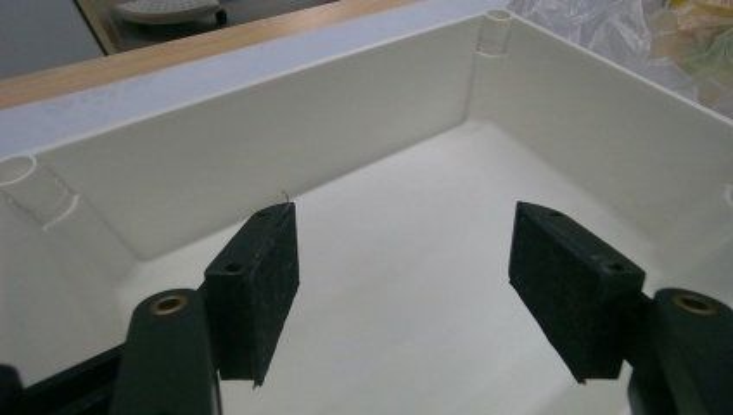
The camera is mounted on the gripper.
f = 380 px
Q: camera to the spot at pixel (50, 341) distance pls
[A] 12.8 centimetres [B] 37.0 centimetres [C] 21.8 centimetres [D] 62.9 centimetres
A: A
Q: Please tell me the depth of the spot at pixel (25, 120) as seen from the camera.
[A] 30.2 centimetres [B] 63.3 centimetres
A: A
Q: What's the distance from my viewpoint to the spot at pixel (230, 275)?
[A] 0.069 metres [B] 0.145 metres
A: A
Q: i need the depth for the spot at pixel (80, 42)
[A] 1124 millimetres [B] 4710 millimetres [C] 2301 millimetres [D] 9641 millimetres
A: A
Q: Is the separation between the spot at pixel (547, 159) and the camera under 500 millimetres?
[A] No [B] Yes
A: B
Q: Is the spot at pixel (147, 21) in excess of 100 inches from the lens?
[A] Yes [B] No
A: B
